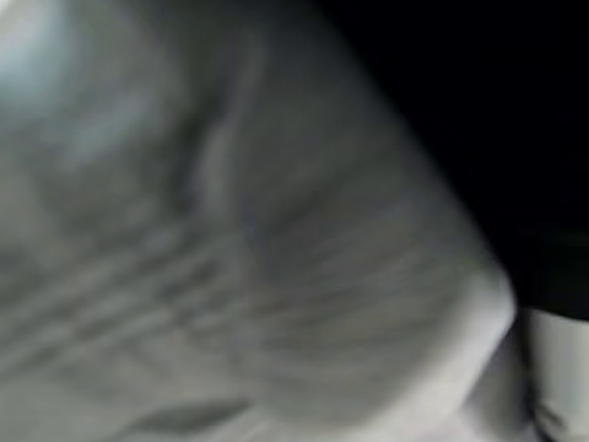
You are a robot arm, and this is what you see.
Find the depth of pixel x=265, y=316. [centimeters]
approx. 7.9 cm

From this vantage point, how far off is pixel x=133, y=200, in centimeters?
approx. 7.6 cm

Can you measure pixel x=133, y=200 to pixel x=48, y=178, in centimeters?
approx. 1.4 cm

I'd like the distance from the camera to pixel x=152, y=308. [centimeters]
approx. 7.8 cm

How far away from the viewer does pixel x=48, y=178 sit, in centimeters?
approx. 7.3 cm

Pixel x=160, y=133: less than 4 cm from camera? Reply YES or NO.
NO

